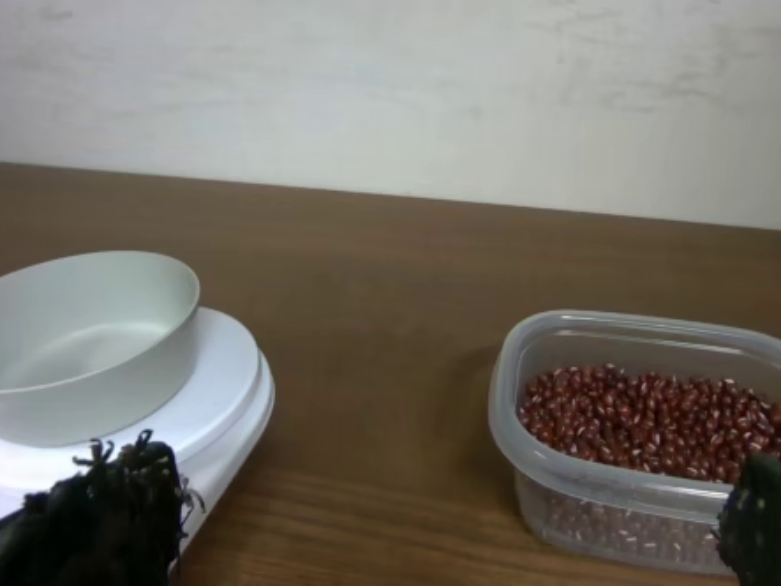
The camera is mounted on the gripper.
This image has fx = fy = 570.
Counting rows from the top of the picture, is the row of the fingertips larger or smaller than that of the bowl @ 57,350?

larger

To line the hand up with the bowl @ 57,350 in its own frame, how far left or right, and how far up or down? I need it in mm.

left: 228 mm / down: 103 mm

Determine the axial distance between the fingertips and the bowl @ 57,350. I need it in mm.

197 mm

